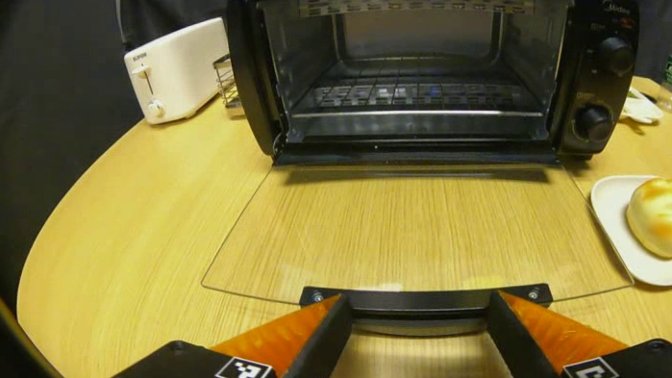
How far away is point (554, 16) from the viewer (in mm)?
154

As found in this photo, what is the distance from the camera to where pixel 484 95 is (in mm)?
263

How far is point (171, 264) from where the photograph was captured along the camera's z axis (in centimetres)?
24.1

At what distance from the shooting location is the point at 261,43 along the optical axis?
22.3 centimetres

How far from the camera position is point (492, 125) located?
0.771ft

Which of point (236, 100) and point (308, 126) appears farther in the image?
point (236, 100)

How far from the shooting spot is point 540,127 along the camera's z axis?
0.704 feet

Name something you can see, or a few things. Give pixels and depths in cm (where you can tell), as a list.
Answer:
- open oven (430, 66): 34.2 cm
- counter (131, 239)

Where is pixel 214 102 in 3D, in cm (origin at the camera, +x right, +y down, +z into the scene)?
(-22.0, -16.1, 48.7)

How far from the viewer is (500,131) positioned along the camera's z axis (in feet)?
0.766

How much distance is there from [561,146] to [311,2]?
24.9 cm

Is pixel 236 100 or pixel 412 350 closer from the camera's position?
pixel 412 350

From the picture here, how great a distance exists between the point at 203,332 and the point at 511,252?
233mm

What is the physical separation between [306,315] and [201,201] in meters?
0.215

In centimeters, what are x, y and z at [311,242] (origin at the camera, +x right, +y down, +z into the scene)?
(-2.0, 4.6, 23.2)

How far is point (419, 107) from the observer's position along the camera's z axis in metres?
0.272

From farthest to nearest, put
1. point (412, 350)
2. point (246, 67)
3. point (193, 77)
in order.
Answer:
point (193, 77) > point (246, 67) > point (412, 350)

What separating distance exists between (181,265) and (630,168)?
1.458 ft
